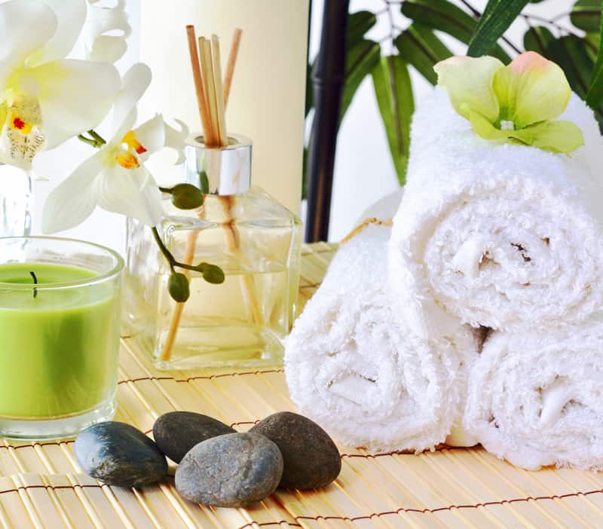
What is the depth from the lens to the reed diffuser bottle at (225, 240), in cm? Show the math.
Edges: (200, 136), (200, 367)
True size across the view ≈ 12.4 cm
Size in pixels = 367 − 136 = 231 px
Focal length ≈ 2260 px
Depth = focal length × true size / size in pixels = 2260 × 12.4 / 231 = 121.3 cm
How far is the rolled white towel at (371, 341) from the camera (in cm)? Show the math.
Edges: (380, 225), (380, 451)
True size across the view ≈ 11.1 cm
Size in pixels = 451 − 225 = 226 px
Depth = focal length × true size / size in pixels = 2260 × 11.1 / 226 = 111.0 cm
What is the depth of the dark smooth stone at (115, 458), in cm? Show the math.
Edges: (76, 436), (167, 475)
True size across the view ≈ 4.6 cm
Size in pixels = √((167 − 76)² + (475 − 436)²) = 99 px
Depth = focal length × true size / size in pixels = 2260 × 4.6 / 99 = 105.0 cm
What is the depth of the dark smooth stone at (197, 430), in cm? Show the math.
Edges: (163, 454), (222, 422)
True size across the view ≈ 3.2 cm
Size in pixels = √((222 − 163)² + (454 − 422)²) = 67 px
Depth = focal length × true size / size in pixels = 2260 × 3.2 / 67 = 107.9 cm
